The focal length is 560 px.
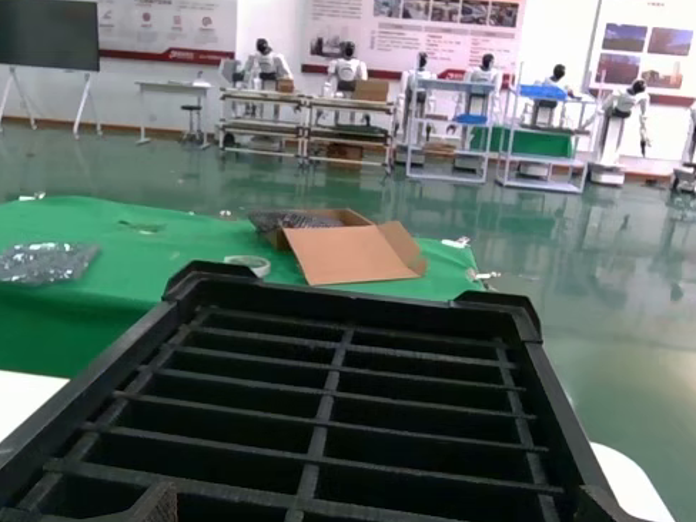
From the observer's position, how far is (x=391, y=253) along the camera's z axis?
3.499 ft

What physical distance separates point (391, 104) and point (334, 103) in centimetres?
58.1

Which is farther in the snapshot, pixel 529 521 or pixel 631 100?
pixel 631 100

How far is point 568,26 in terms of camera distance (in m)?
5.930

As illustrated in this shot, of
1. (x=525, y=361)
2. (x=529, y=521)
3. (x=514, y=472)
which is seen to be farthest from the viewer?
(x=525, y=361)

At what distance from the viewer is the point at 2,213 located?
44.54 inches

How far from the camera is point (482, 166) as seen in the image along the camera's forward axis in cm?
585.6

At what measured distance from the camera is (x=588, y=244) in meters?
4.137

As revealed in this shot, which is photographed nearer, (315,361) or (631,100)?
(315,361)

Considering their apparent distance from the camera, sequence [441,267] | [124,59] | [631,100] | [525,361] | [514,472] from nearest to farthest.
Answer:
[514,472]
[525,361]
[441,267]
[631,100]
[124,59]

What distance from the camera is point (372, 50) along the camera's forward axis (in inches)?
246.80

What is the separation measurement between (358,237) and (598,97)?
19.052 feet

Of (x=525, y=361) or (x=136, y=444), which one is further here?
(x=525, y=361)

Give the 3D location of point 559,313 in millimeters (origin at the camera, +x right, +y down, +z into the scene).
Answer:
(1113, 274, 2944)

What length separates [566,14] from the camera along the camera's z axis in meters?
5.910

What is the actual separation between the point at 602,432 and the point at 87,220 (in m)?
1.788

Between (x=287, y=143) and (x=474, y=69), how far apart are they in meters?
2.225

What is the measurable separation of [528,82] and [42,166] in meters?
4.972

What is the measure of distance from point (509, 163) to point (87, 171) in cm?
408.3

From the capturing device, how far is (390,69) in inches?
248.63

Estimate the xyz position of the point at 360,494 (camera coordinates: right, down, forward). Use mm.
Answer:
(7, 140, 334)

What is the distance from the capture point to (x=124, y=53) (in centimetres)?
638.2

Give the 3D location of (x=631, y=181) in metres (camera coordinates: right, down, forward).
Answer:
(3.180, -0.890, 6.272)
